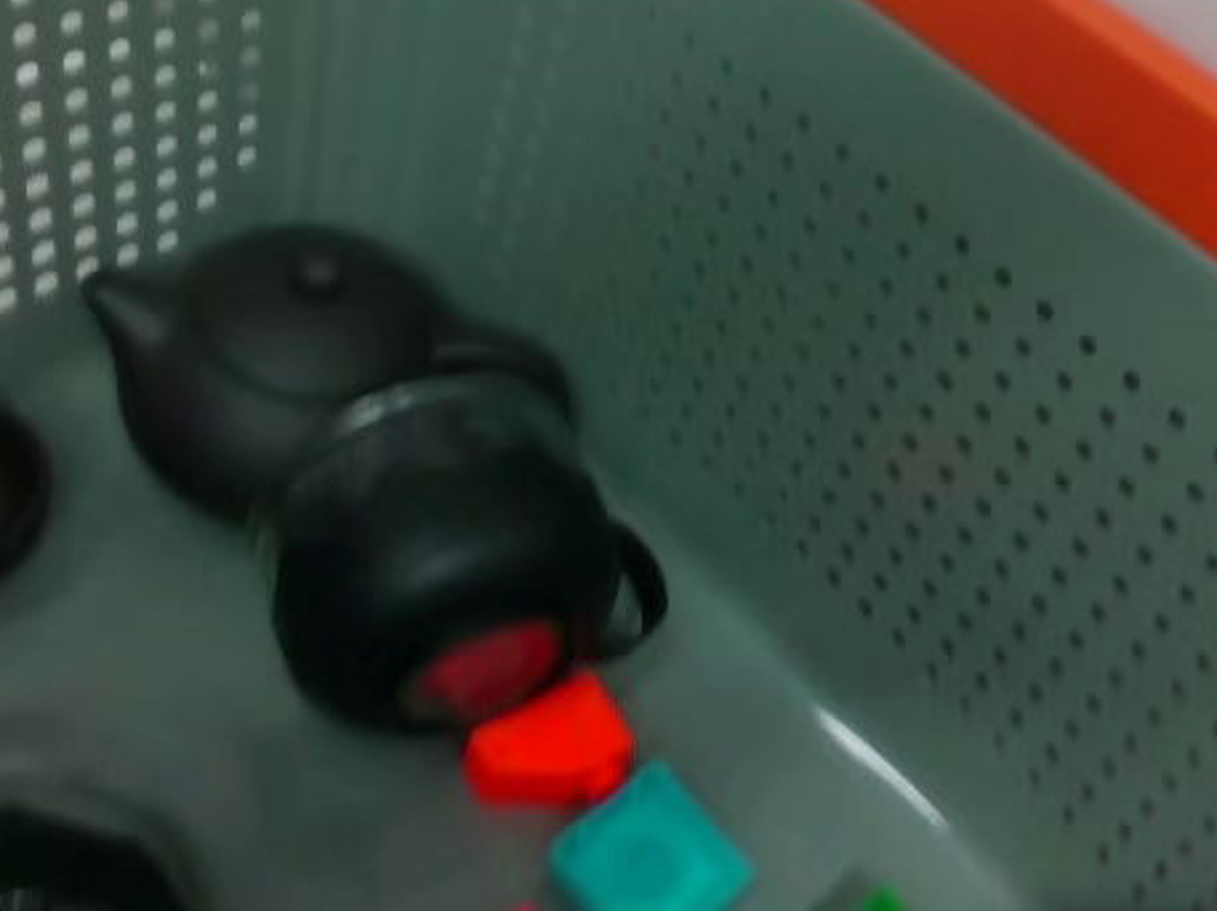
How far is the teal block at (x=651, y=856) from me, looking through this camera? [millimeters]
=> Maybe 355 millimeters.
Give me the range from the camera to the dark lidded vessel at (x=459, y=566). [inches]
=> Roughly 12.5 inches from the viewpoint.
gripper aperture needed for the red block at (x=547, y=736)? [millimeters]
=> Something like 36 millimeters.
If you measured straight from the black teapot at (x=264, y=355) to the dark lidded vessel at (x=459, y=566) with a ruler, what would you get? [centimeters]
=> ~7.7 centimeters
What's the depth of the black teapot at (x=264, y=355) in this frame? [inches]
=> About 14.2 inches from the camera.
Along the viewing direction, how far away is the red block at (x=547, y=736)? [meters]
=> Close to 0.360 meters.
